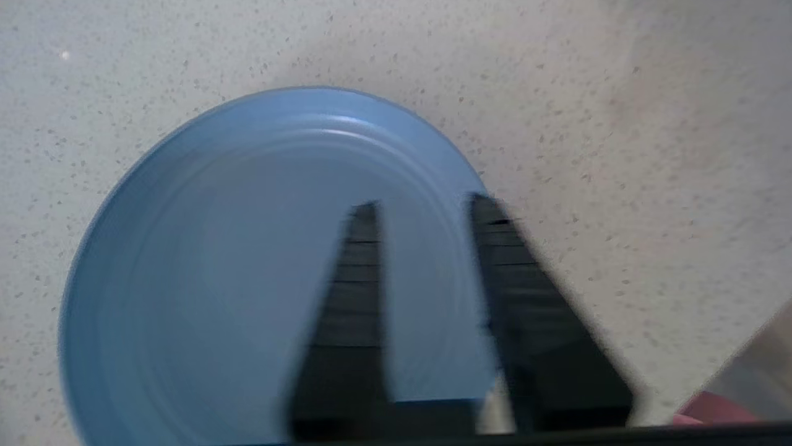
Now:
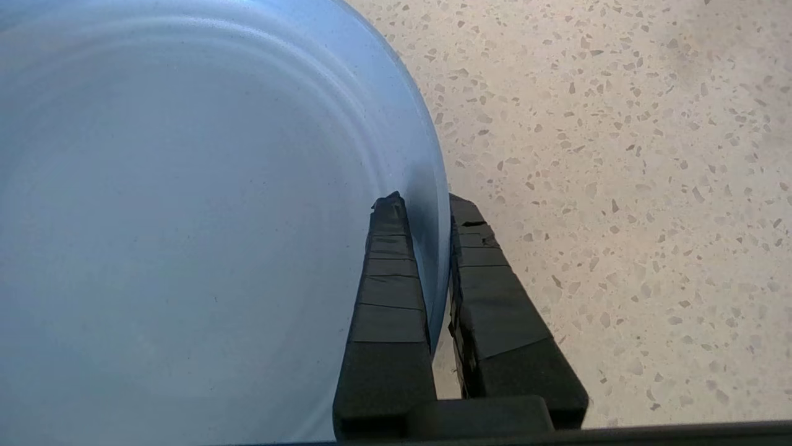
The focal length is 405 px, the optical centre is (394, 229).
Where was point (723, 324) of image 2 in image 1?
[653, 292]
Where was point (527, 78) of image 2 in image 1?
[508, 133]
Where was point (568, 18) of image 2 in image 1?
[536, 90]
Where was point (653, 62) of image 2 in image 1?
[598, 116]
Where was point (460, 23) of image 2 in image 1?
[461, 99]
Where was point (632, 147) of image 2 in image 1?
[585, 176]
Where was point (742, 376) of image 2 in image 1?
[667, 327]
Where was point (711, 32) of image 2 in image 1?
[640, 92]
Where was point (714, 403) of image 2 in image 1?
[648, 346]
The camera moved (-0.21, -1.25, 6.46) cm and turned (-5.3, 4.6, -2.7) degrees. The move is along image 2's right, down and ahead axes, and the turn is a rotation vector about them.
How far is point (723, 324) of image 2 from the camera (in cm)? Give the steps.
Same point in image 1: (653, 292)
Lens distortion: small
Corrected for the turn = (653, 292) rotated by (5.3, -4.6, 2.7) degrees = (605, 263)
Disparity in x = 605 − 723 = -118 px
Pixels from centre = 605 − 394 = 211 px
Depth = (focal length × move right − pixels from centre × move ahead) ÷ disparity = (405 × (-0.21) − 211 × 6.46) ÷ (-118) = (-85.05 − 1363.06) ÷ (-118) = -1448.11 ÷ (-118) = 12.3 cm
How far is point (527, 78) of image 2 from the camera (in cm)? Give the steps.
Same point in image 1: (508, 133)
Lens distortion: small
Corrected for the turn = (508, 133) rotated by (5.3, -4.6, 2.7) degrees = (481, 100)
Disparity in x = 481 − 527 = -46 px
Pixels from centre = 481 − 394 = 87 px
Depth = (focal length × move right − pixels from centre × move ahead) ÷ disparity = (405 × (-0.21) − 87 × 6.46) ÷ (-46) = (-85.05 − 562.02) ÷ (-46) = -647.07 ÷ (-46) = 14.1 cm
